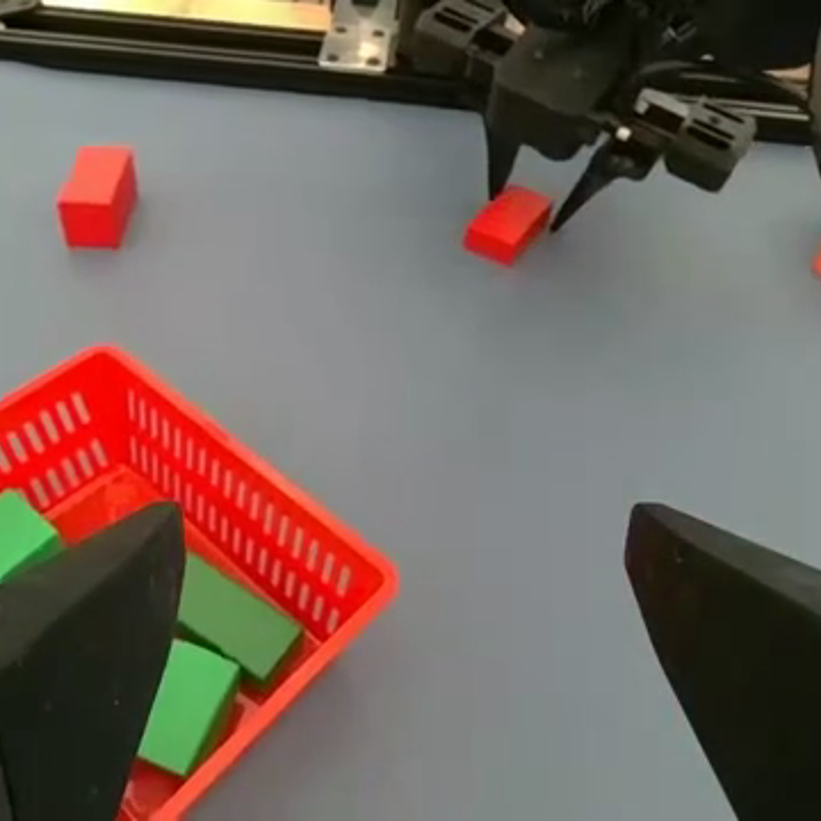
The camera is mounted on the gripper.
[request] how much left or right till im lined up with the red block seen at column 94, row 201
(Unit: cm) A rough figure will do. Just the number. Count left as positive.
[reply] +14
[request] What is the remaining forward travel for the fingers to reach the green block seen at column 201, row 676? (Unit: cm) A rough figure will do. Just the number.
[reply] 10
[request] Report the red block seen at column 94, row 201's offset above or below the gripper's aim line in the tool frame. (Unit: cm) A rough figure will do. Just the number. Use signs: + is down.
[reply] -3
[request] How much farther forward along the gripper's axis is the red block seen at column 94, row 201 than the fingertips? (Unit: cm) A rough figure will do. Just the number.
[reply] 32
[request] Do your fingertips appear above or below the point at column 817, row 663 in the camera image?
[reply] above
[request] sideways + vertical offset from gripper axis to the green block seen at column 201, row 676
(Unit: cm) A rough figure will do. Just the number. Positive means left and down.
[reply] [+5, +10]
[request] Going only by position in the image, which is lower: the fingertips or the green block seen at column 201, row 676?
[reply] the green block seen at column 201, row 676
